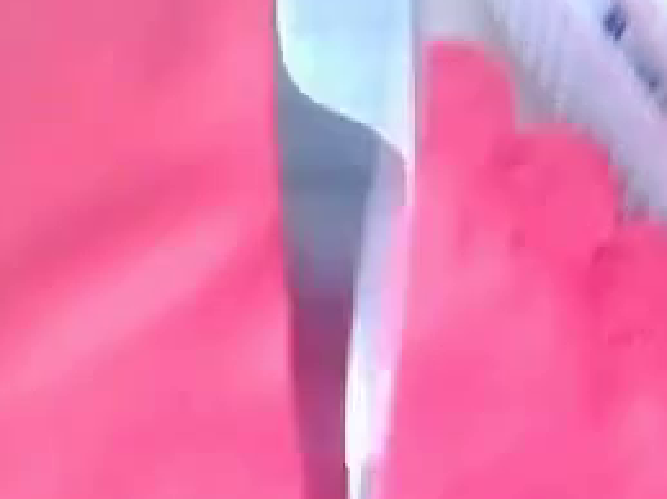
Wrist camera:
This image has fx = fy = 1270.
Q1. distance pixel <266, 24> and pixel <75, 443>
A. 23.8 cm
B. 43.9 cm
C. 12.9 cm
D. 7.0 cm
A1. C. 12.9 cm

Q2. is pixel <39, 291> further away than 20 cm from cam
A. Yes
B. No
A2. A. Yes

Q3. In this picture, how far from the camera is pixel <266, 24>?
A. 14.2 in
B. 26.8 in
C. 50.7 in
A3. A. 14.2 in

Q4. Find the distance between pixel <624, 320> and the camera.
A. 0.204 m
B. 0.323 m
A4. B. 0.323 m

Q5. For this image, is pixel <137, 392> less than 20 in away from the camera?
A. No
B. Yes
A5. B. Yes

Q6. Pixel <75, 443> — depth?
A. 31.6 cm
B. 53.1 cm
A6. A. 31.6 cm

